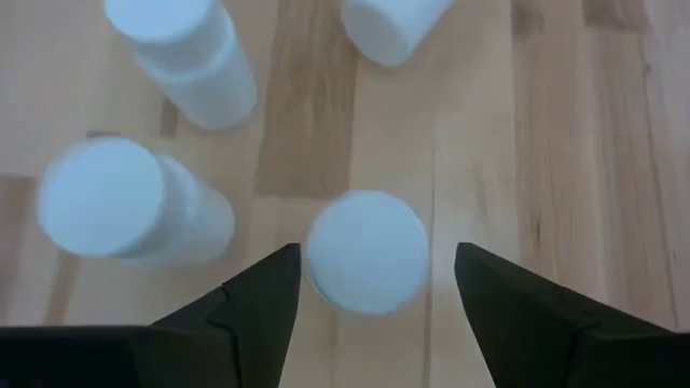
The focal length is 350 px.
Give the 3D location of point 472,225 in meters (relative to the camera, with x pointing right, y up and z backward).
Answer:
(0.063, -0.015, -0.175)

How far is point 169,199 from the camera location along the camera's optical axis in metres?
0.106

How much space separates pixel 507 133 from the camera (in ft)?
0.611

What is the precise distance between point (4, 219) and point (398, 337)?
0.195 m

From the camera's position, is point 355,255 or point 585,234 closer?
point 355,255

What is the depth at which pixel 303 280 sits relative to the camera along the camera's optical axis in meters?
0.165

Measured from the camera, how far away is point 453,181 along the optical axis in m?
0.179

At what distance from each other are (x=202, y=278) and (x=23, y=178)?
103 millimetres

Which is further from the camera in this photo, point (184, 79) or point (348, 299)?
point (184, 79)

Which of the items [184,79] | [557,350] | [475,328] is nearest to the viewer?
[557,350]

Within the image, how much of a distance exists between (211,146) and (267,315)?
126 millimetres

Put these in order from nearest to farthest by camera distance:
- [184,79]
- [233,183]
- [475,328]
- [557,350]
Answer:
[557,350]
[475,328]
[184,79]
[233,183]

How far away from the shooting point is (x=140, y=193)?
0.333 ft

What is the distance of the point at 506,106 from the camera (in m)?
0.189

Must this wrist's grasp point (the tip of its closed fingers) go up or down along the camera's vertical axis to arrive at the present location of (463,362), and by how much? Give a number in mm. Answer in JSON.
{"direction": "down", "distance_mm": 58}

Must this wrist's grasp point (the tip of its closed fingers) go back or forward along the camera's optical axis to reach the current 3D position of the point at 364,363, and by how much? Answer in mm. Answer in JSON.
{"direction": "forward", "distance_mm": 50}

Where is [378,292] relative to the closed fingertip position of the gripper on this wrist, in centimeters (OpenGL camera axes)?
(-0.1, -0.8, 1.1)

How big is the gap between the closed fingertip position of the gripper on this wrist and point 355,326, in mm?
67

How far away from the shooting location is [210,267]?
165 mm

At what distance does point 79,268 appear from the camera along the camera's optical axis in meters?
0.162

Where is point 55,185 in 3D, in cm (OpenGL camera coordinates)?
(-8.4, 0.3, -10.0)

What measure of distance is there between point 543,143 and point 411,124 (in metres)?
0.072

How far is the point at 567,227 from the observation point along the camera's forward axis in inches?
6.94

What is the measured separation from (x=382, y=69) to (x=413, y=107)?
0.090 ft

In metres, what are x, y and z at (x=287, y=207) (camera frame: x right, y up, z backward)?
(-0.029, -0.005, -0.173)

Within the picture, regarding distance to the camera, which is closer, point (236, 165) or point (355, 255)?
point (355, 255)

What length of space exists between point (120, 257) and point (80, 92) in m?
0.128
